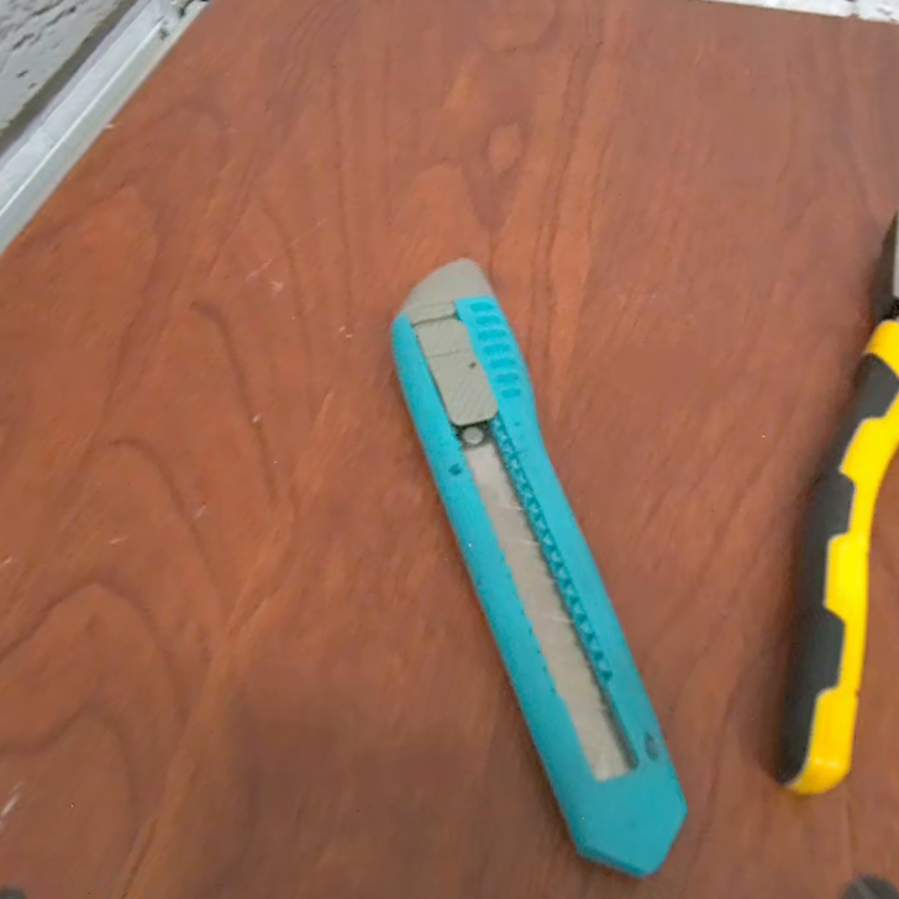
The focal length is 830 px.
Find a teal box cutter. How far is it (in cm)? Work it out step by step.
Location: (536, 585)
Endpoints: (426, 279), (647, 873)
Size in the image = √((647 − 426)² + (873 − 279)²) = 634 px
Real size ≈ 15.3 cm
Distance = focal length × real size ÷ size in the image = 830 × 15.3 ÷ 634 = 20.0 cm
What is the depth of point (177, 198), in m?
0.295
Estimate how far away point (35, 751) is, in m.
0.182
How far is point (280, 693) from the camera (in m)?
0.188
